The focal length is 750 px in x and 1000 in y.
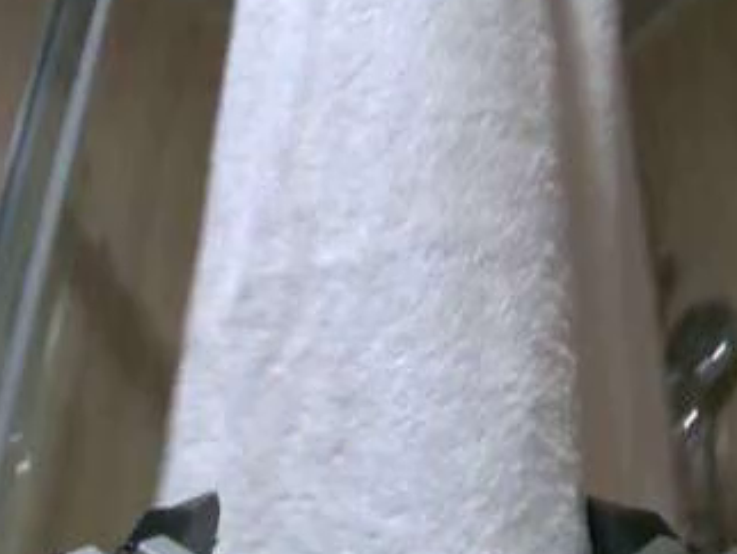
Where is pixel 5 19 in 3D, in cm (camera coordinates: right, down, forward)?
(-51.6, -27.5, 104.8)

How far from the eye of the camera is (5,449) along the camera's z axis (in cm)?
53.4

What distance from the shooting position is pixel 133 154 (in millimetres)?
1059

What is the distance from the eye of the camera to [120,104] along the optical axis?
1.065m

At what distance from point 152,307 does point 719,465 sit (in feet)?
2.480

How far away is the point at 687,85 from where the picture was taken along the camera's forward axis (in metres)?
1.089

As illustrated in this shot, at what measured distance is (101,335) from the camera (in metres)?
0.982

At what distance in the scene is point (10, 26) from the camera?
1047 millimetres

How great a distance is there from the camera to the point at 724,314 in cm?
97.1

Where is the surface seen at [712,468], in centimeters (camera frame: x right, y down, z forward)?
(43.1, 17.9, 93.4)

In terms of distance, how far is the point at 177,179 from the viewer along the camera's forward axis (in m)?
1.085

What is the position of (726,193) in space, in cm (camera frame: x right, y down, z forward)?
(48.2, -8.5, 100.5)

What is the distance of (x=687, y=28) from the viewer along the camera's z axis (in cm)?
110.5
